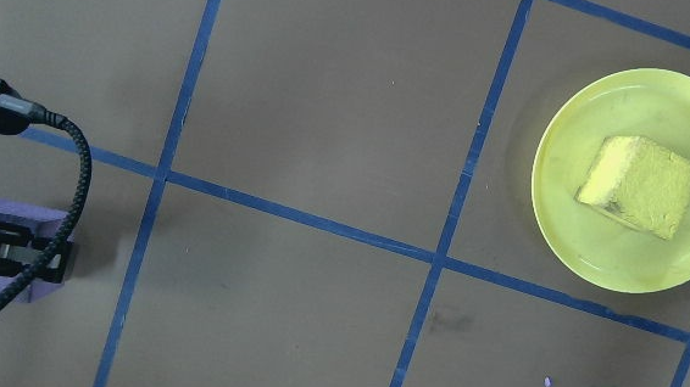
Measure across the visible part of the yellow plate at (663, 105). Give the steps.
Real span: about 18.6 cm
Edges: (641, 69), (641, 292)
Span in pixels = 292 - 69 = 223 px
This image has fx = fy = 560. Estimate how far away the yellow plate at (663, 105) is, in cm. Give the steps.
Distance = focal length * real span / span in pixels = 560 * 18.6 / 223 = 46.7 cm
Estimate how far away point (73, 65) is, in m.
0.461
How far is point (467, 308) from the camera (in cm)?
49.0
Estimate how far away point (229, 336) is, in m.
0.487
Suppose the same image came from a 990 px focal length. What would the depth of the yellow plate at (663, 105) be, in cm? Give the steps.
Distance = focal length * real span / span in pixels = 990 * 18.6 / 223 = 82.6 cm
